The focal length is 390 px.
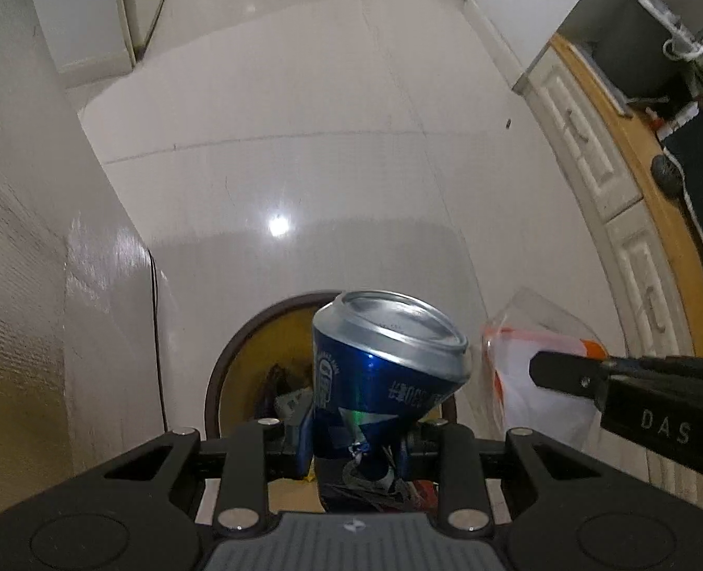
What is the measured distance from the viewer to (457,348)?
0.105m

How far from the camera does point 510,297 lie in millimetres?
740

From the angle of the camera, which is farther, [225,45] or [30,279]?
[225,45]

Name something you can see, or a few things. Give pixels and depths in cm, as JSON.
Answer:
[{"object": "round trash bin", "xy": [244, 351], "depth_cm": 37.3}, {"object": "crushed blue soda can", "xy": [385, 366], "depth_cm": 9.7}]

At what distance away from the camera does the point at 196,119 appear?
726mm

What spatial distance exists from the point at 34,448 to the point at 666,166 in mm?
1037

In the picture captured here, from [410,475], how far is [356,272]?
58.8 centimetres

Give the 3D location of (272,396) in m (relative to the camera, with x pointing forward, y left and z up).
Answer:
(0.522, 0.111, -0.154)

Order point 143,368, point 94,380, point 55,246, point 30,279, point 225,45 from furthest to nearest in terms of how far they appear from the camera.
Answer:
point 225,45 → point 143,368 → point 94,380 → point 55,246 → point 30,279

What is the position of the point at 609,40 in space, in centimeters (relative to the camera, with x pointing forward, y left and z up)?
(67.9, -64.8, 64.1)

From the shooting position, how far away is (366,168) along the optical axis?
76.6cm

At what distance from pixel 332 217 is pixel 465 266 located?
272 mm

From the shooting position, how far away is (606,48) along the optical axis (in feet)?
2.286

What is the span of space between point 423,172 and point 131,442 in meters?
0.719

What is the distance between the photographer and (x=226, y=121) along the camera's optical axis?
2.419ft

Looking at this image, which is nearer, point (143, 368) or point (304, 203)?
point (143, 368)

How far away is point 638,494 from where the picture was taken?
0.174 feet

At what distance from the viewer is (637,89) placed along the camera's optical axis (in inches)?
27.22
